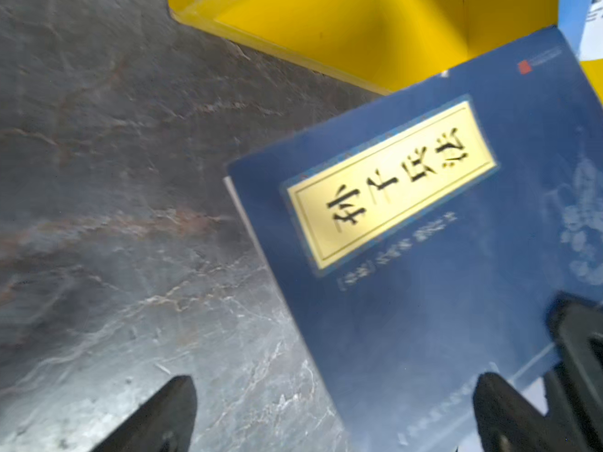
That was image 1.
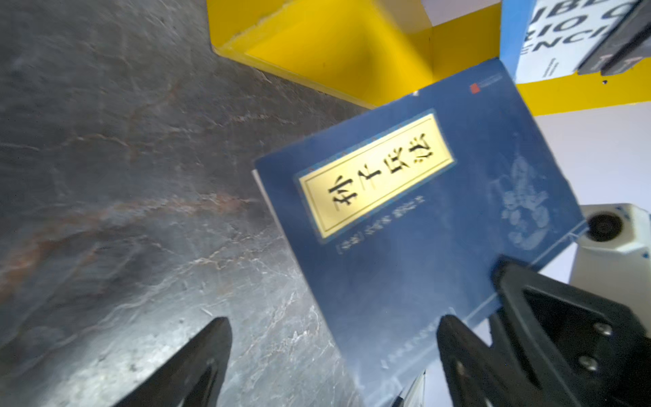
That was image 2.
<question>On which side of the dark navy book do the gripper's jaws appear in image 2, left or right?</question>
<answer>left</answer>
